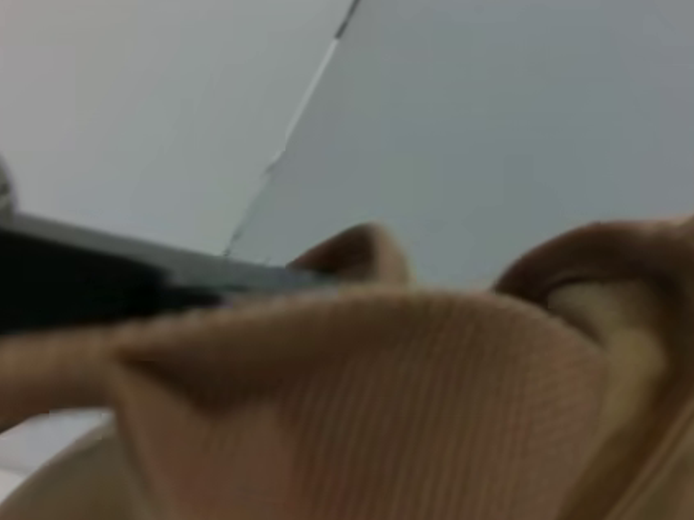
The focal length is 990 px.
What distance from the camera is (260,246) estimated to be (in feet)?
2.765

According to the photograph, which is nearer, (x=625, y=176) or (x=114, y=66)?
(x=625, y=176)

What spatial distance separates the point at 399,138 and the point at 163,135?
19.2 cm

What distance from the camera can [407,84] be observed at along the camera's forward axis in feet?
2.641

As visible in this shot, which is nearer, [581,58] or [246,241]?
[581,58]

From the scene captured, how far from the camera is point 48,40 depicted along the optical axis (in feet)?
2.407

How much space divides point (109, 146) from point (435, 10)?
0.939 ft

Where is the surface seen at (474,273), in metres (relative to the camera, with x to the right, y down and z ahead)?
(0.089, 0.009, 0.688)

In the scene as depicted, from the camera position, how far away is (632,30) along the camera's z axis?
682 mm

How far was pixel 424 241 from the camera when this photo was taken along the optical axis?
2.392ft

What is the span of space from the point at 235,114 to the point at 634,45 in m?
0.341

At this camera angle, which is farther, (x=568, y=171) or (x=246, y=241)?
(x=246, y=241)

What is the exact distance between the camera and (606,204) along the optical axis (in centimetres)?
64.2

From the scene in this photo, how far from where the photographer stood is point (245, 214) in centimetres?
87.6

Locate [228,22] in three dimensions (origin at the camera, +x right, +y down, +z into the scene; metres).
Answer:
(-0.097, -0.196, 0.821)

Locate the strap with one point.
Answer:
[360, 410]

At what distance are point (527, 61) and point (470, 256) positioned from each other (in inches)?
6.23

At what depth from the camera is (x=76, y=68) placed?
753 millimetres
